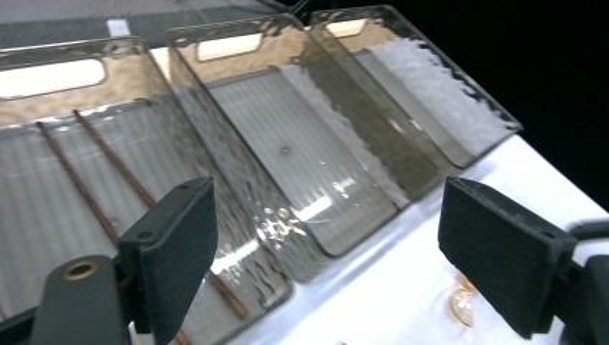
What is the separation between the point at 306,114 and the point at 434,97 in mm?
203

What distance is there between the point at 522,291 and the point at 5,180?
342mm

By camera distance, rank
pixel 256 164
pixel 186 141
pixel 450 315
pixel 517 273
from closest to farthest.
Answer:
1. pixel 517 273
2. pixel 256 164
3. pixel 186 141
4. pixel 450 315

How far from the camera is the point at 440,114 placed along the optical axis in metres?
0.458

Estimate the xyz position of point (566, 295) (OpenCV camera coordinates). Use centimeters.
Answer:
(5.4, 2.5, 6.3)

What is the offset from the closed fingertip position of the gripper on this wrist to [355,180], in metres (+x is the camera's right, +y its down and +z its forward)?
(0.049, 0.001, 0.242)

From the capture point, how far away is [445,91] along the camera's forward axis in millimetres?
443

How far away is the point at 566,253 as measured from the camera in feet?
0.208

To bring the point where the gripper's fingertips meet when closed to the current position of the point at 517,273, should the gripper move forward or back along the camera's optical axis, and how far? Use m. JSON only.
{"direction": "back", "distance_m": 0.042}

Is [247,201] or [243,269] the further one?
[247,201]

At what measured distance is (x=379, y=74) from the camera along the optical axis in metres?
0.493

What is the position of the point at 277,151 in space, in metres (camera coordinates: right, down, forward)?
(-0.029, -0.024, 0.347)

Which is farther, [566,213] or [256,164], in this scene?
[566,213]

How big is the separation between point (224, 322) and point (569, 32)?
100.6 centimetres

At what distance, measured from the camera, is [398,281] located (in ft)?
0.999

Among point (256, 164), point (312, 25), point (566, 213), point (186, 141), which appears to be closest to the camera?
point (256, 164)

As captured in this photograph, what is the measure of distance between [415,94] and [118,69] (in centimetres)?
39.4

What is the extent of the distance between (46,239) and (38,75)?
0.441 ft

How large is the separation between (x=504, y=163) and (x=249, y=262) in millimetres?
413

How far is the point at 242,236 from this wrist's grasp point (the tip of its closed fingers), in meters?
0.144

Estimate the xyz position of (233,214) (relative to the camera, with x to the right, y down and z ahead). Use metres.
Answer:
(-0.054, 0.032, 0.238)

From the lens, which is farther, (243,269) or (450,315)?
(450,315)

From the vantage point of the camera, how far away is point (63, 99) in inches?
11.22

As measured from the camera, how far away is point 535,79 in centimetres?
85.5

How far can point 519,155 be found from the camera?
1.576 ft

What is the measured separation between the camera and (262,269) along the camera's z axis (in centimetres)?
22.5

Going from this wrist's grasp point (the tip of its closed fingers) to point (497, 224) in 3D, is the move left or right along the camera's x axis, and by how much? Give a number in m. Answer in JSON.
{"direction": "right", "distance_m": 0.038}
